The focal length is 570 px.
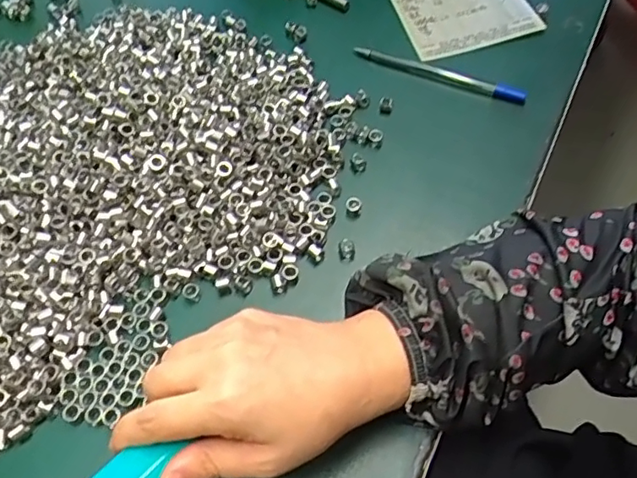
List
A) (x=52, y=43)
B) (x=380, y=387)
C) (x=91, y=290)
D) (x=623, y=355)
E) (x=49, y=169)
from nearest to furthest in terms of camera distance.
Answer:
(x=380, y=387), (x=623, y=355), (x=91, y=290), (x=49, y=169), (x=52, y=43)

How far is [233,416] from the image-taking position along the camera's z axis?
257 millimetres

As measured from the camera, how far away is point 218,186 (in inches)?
15.34

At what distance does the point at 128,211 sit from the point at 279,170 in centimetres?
10.7

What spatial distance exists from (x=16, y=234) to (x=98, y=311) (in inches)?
3.15

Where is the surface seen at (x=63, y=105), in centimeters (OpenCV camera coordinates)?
(-19.7, -10.3, 44.3)

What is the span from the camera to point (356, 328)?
310 millimetres

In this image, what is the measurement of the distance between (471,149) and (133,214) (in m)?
0.250

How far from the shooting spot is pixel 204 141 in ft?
1.327

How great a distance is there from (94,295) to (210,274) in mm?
73

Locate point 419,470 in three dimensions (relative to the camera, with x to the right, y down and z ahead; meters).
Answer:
(0.055, 0.126, 0.312)

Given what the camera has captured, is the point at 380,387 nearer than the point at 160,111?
Yes

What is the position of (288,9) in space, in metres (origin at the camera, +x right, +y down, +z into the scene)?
(-0.027, -0.208, 0.521)

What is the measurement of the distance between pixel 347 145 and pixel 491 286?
16.8 cm

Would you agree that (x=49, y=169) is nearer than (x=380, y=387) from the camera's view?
No

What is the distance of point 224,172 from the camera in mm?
392

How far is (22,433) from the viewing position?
326 millimetres

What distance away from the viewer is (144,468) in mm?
269

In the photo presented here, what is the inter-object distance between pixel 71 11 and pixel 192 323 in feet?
1.111

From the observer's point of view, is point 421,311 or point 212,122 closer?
point 421,311

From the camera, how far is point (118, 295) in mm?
364

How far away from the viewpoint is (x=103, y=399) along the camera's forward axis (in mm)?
332

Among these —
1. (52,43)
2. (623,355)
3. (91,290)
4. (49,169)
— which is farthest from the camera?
(52,43)
